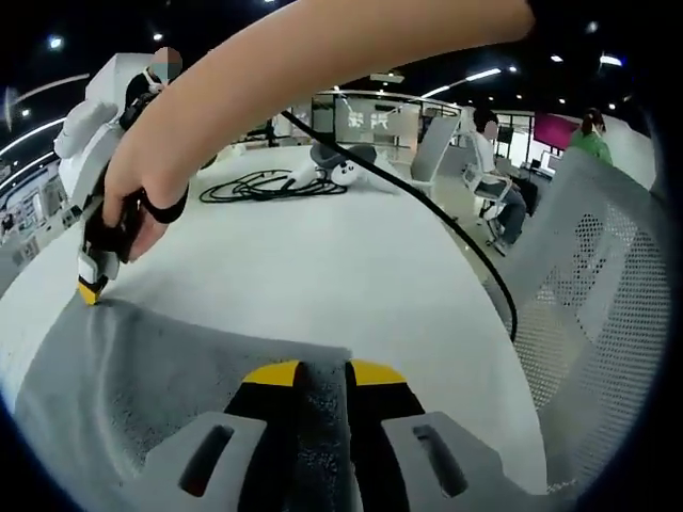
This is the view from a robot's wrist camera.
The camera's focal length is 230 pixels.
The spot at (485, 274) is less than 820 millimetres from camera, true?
No.
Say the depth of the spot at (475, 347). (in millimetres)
130 millimetres.
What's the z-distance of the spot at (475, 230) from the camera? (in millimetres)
2154 millimetres.
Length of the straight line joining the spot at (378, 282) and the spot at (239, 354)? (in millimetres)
126 millimetres.
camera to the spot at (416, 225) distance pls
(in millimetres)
297 millimetres.
